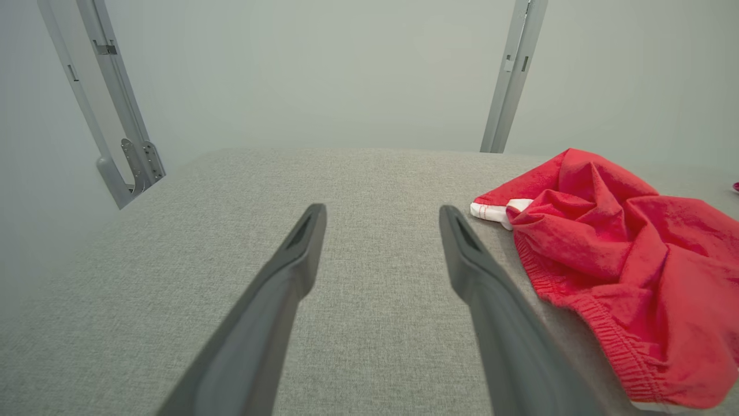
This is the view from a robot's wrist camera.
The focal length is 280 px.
[request] Report the depth value at the metal posts seen at (124, 94).
[reply] About 74.2 centimetres from the camera.
[request] In the actual world, the spot at pixel (410, 323) is how far from the metal posts seen at (124, 94)?
[reply] Around 97.2 centimetres, point to point.
[request] For this image, is the spot at pixel (516, 42) less than 40 centimetres away from the camera? Reply YES or NO.
[reply] NO
[request] The pale wall seen at (318, 74) — depth?
[reply] Estimated at 71.7 centimetres.
